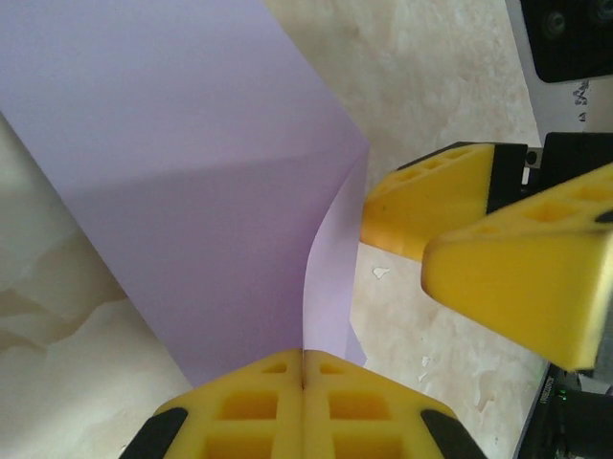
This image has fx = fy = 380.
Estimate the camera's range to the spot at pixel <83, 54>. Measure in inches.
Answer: 4.8in
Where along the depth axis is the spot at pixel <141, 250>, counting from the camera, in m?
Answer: 0.125m
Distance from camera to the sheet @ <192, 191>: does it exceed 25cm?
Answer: no
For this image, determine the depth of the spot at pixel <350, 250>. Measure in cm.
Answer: 15.0cm
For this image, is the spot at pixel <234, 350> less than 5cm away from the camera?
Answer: no
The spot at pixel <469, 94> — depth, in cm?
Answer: 36.2cm
